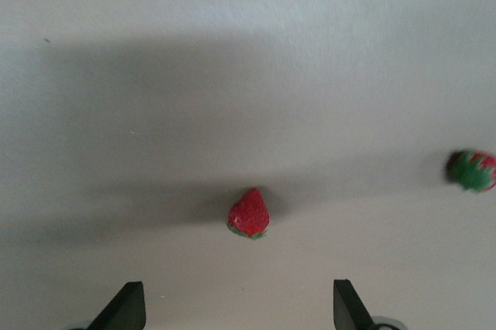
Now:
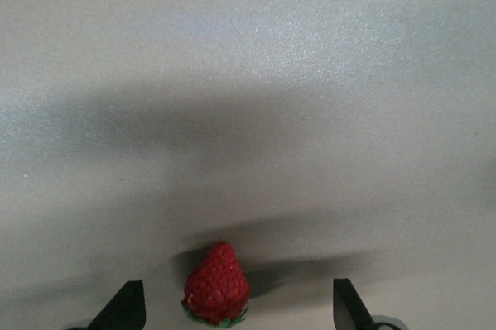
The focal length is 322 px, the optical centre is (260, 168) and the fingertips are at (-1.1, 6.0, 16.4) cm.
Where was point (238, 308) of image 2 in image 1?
[263, 229]
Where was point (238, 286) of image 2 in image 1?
[264, 216]
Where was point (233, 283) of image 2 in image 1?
[260, 214]
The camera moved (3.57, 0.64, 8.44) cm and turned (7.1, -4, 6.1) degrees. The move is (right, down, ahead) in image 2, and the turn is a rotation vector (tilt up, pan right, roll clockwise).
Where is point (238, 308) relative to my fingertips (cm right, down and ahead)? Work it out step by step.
In image 1: (263, 229)
Lens distortion: small
With the camera's turn undone = (263, 229) rotated by (-7.1, 4, -6.1) degrees = (295, 270)
Disparity in x = 295 - 238 = 57 px
Pixels from centre = 295 - 260 = 35 px
Depth = (focal length × move right - pixels from centre × move ahead) / disparity = (322 × 3.57 - 35 × 8.44) / 57 = (1149.54 - 295.4) / 57 = 854.14 / 57 = 15.0 cm
Right of the camera = (x - centre x) × depth / focal length = (238 - 260) × 15.0 / 322 = -1.0 cm
Down from the camera = (y - centre y) × depth / focal length = (308 - 168) × 15.0 / 322 = 6.5 cm
From the fingertips = (right, down, depth) - fingertips = (-1.0, 6.5, 15.0) - (-1.1, 6.0, 16.4) = (0.1, 0.5, -1.4) cm
Between the fingers? yes
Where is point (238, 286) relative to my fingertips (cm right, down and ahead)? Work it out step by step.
In image 1: (264, 216)
Lens distortion: small
With the camera's turn undone = (264, 216) rotated by (-7.1, 4, -6.1) degrees = (294, 256)
Disparity in x = 294 - 238 = 56 px
Pixels from centre = 294 - 260 = 34 px
Depth = (focal length × move right - pixels from centre × move ahead) / disparity = (322 × 3.57 - 34 × 8.44) / 56 = (1149.54 - 286.96) / 56 = 862.58 / 56 = 15.4 cm
Right of the camera = (x - centre x) × depth / focal length = (238 - 260) × 15.4 / 322 = -1.1 cm
Down from the camera = (y - centre y) × depth / focal length = (286 - 168) × 15.4 / 322 = 5.6 cm
From the fingertips = (right, down, depth) - fingertips = (-1.1, 5.6, 15.4) - (-1.1, 6.0, 16.4) = (0.0, -0.4, -1.0) cm
Between the fingers? yes
